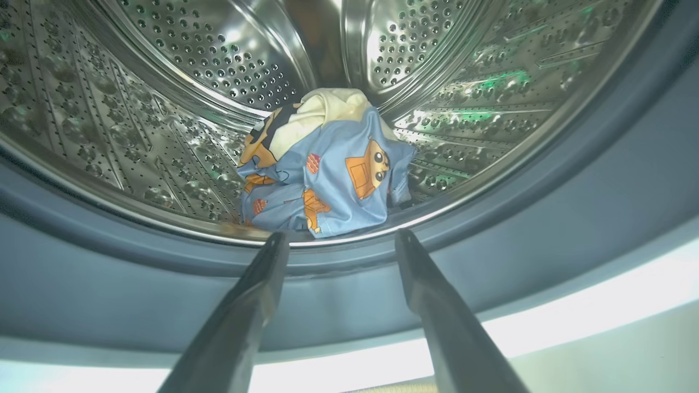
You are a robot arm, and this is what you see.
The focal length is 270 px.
Tell me the distance between the camera and the spot at pixel (317, 330). Use cm. Number only. -> 16.2
Tell me the distance from the viewpoint to the spot at pixel (483, 278). Use cm. Number only. -> 14.4
In this picture, how far from the camera is the spot at pixel (478, 277) in cm? Number only. -> 14.6
What's the distance to the spot at pixel (384, 327) from the camera position in cm? Number only. -> 15.6
What's the length of the vector from the spot at pixel (317, 330) to the spot at pixel (384, 327) in cm? Number only. -> 4.0
